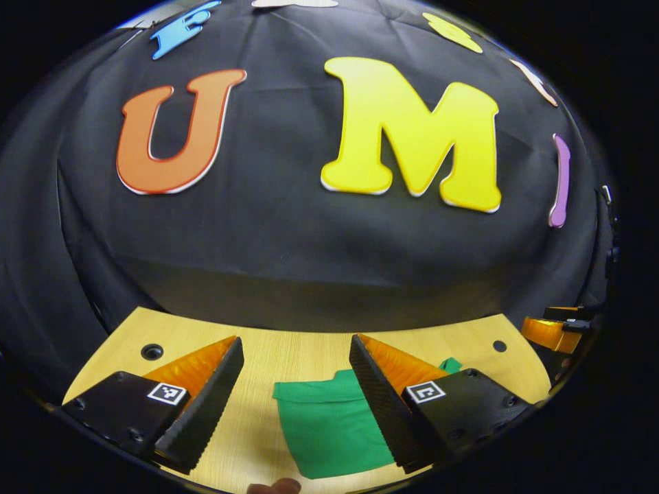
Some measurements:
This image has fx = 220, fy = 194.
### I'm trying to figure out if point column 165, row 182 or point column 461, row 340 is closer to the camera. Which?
Point column 165, row 182.

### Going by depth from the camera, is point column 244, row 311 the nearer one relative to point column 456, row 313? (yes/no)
Yes.

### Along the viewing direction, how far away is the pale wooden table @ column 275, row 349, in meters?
~0.412 meters.

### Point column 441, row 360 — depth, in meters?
~0.396 meters.

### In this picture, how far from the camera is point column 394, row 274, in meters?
~0.374 meters.

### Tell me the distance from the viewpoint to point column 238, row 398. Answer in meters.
~0.273 meters.

